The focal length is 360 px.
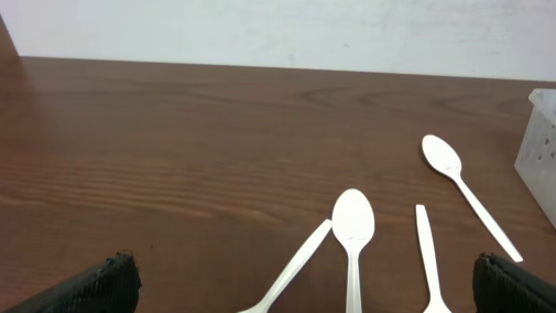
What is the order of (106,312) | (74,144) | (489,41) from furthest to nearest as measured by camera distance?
1. (489,41)
2. (74,144)
3. (106,312)

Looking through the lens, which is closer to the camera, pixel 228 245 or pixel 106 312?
pixel 106 312

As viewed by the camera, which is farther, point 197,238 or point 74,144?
point 74,144

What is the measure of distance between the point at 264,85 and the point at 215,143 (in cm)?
16.8

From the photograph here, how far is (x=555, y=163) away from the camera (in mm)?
302

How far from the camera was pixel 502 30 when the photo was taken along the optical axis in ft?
1.68

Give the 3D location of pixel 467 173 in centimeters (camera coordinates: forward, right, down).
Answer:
(37.6, 20.7, 1.9)

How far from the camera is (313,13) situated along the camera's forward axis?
0.54 metres

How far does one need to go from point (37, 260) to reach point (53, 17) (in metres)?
0.48

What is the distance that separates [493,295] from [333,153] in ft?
1.09

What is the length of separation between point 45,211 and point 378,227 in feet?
1.02

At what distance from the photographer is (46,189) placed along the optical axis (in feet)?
1.24

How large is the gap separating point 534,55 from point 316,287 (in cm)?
51.9

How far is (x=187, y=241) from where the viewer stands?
315 mm

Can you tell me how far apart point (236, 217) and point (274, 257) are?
0.06 meters

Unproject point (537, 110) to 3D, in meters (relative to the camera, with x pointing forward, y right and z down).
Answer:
(0.323, 0.250, -0.044)

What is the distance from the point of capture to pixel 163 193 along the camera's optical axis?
366mm

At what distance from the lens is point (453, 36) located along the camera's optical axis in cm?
53.0

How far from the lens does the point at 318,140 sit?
43.5cm

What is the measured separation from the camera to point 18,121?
488 mm

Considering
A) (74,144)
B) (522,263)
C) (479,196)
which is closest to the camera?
(522,263)

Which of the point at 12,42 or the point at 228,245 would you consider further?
the point at 12,42

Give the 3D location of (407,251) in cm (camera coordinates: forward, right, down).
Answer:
(29.6, 11.0, 8.0)
